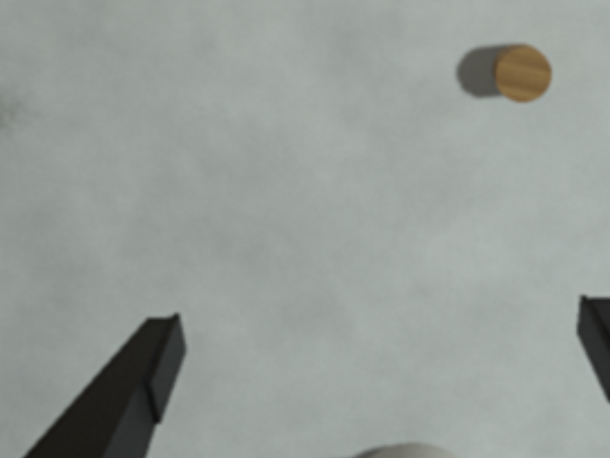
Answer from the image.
[request] What's the z-distance of the surface at (226,226) from the camera?
[reply] 41.6 cm
[request] What's the z-distance of the cylinder at (521,72) from the camera?
[reply] 31.8 cm
[request] What's the z-distance of the surface at (387,157) from the camera?
[reply] 37.5 cm
[request] What's the z-distance of the surface at (456,222) from the camera?
[reply] 38.2 cm
[request] What's the z-distance of the surface at (186,25) from the camera?
[reply] 37.0 cm
[request] Say how far the surface at (186,25) is from the cylinder at (521,72).
[reply] 19.3 cm
